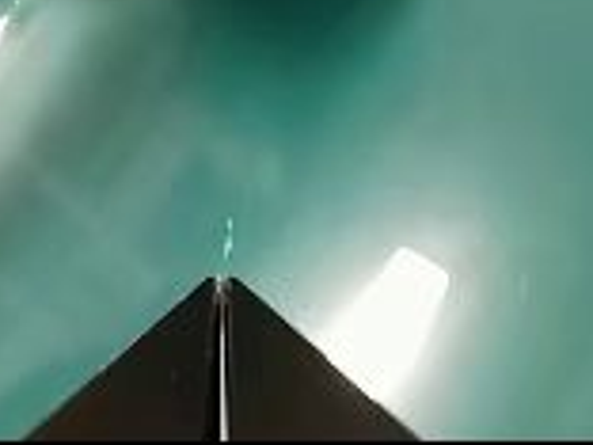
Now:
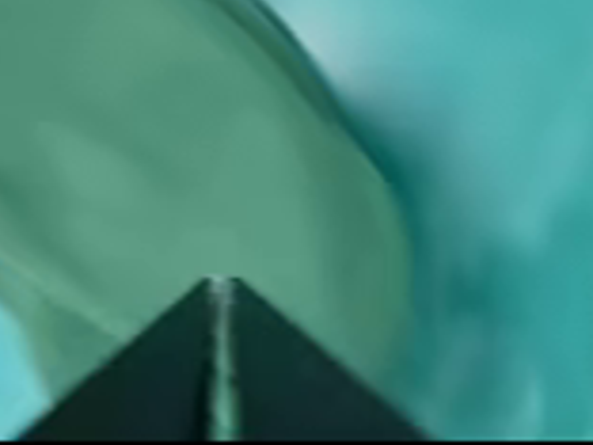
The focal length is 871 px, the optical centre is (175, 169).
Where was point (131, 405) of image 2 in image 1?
on the gripper
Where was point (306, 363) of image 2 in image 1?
on the gripper
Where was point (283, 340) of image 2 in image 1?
on the gripper
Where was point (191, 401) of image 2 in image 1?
on the gripper
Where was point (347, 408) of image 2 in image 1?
on the gripper
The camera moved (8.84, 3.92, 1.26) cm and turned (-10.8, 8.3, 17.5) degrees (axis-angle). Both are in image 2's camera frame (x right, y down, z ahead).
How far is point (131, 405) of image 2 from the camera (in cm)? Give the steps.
Match in image 1: it moves with the camera, so can't triangulate
Depth ~ 11.2 cm
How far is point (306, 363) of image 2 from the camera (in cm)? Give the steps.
Match in image 1: it moves with the camera, so can't triangulate
Depth ~ 12.9 cm
